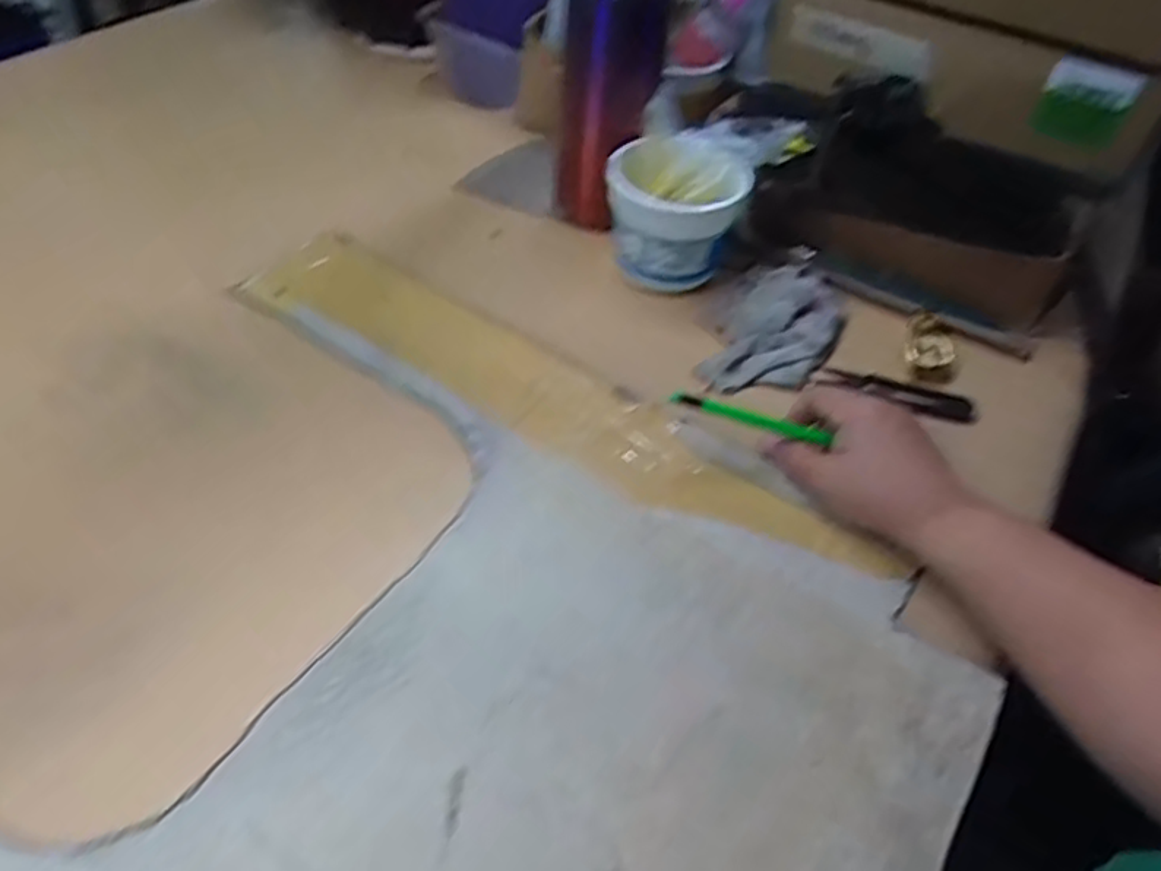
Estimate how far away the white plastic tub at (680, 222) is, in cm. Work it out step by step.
Edge pixels: (681, 132), (681, 292)
Real size ≈ 11.5 cm
Size in the image = 292 − 132 = 160 px
Focal length ≈ 830 px
Distance = focal length × real size ÷ size in the image = 830 × 11.5 ÷ 160 = 59.7 cm
